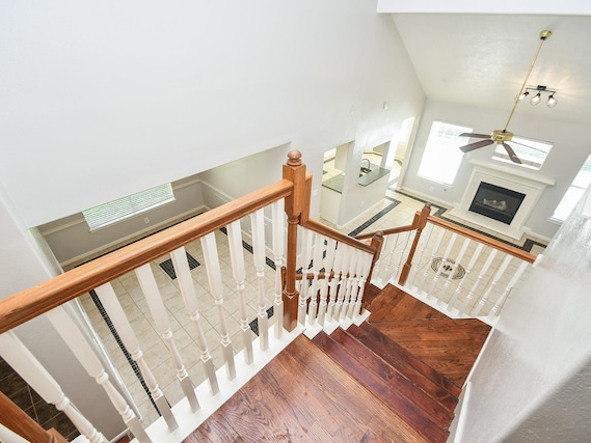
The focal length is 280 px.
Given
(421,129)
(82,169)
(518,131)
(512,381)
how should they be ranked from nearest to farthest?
(512,381) → (82,169) → (518,131) → (421,129)

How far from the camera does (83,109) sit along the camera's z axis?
2028 mm

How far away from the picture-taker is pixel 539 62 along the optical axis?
13.5 feet

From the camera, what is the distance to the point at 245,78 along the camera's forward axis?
296cm

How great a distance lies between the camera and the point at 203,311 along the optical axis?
4240 millimetres

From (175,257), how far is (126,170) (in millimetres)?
1947

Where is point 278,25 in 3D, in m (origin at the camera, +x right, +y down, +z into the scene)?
(-0.18, -2.11, 3.01)

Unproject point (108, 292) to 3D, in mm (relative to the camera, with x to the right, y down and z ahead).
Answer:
(-549, 207, 810)

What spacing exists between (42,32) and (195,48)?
43.0 inches

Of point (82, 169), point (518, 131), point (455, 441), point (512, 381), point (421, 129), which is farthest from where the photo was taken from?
point (421, 129)

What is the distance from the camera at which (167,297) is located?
445 centimetres

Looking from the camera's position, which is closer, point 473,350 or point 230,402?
point 230,402

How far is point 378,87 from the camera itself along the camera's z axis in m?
5.02

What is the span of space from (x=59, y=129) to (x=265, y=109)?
2000mm

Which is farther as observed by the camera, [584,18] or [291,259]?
[584,18]

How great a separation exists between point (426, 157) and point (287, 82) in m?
5.41

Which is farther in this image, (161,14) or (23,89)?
(161,14)

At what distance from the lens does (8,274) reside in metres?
1.69

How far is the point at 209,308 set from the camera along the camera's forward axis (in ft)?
14.0

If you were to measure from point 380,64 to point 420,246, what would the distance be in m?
3.48

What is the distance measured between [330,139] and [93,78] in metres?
3.25

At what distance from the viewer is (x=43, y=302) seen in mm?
674

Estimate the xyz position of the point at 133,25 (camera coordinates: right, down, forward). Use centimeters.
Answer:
(-122, -147, 208)
